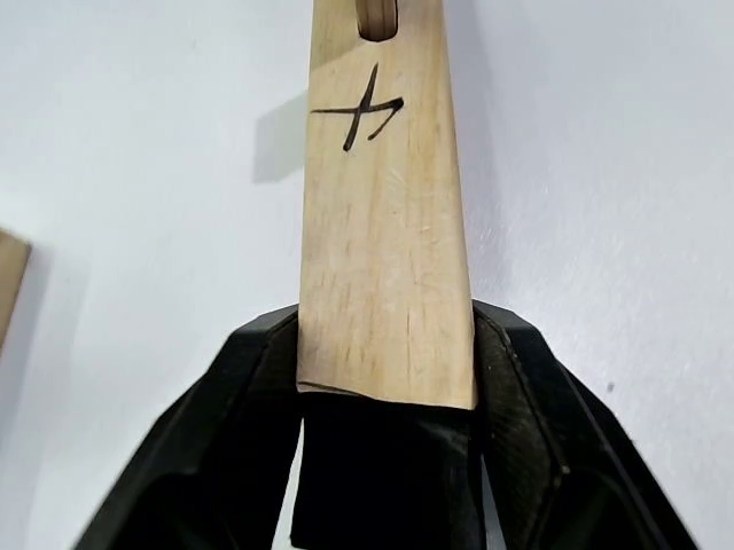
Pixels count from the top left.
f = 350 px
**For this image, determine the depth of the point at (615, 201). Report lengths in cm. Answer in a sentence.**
The camera's distance to the point at (615, 201) comes out to 11.0 cm.

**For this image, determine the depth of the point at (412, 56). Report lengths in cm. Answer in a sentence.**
The camera's distance to the point at (412, 56) comes out to 10.0 cm.

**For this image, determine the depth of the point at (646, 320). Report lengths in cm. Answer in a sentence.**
The camera's distance to the point at (646, 320) comes out to 9.9 cm.

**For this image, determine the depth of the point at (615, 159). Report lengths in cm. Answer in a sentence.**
The camera's distance to the point at (615, 159) comes out to 11.4 cm.

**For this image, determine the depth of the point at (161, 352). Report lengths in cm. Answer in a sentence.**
The camera's distance to the point at (161, 352) comes out to 12.3 cm.

